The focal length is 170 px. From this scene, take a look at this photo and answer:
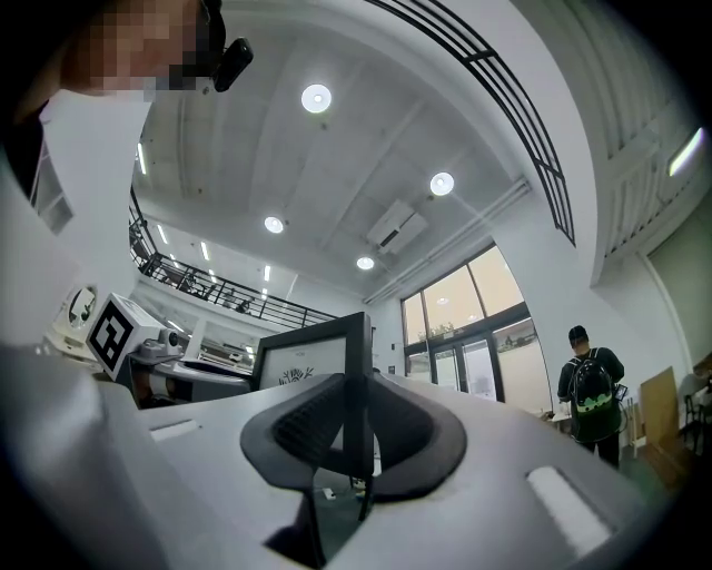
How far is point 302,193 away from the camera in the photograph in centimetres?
447.7

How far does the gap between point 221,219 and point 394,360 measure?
7630 mm

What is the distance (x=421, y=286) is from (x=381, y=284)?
70.24 inches

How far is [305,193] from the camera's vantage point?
4.482 meters

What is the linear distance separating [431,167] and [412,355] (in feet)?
16.644

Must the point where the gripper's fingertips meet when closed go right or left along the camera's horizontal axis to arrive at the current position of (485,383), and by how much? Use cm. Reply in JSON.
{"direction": "right", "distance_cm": 265.6}

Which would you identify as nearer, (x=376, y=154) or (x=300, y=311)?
(x=376, y=154)

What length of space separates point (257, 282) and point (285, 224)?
3.522 meters

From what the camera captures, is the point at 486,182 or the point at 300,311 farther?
the point at 300,311

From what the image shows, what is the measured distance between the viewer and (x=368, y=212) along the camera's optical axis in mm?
4765

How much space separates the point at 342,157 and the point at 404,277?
3.861 meters

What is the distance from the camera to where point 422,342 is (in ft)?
14.380

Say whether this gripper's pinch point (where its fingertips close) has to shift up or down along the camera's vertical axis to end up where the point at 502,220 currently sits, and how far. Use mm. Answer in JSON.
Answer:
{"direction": "up", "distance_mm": 1611}

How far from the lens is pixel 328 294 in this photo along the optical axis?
598.6cm

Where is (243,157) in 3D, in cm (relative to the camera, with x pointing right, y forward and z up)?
(-319.9, 358.1, 379.6)

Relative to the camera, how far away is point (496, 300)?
297.3 cm

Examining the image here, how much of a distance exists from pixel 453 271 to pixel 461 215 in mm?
1549

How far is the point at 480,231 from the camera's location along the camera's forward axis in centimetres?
344.5

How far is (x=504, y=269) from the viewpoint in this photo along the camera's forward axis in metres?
2.968

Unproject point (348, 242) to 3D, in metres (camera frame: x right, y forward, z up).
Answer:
(-0.177, 5.733, 1.631)

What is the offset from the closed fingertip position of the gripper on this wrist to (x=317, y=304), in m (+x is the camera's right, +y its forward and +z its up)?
(-1.221, 5.488, -0.482)

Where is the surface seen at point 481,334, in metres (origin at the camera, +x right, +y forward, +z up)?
(2.773, 3.076, -0.997)

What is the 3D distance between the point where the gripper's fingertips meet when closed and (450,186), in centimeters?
407.6

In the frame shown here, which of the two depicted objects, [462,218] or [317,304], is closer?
[462,218]

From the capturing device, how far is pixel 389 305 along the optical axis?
19.071ft
